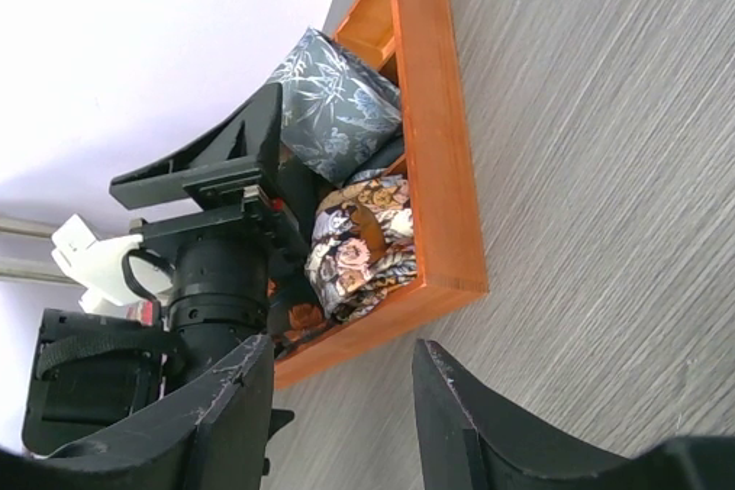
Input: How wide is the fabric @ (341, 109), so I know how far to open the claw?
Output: 3.5 inches
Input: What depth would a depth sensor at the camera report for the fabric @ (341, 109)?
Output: 14.3 inches
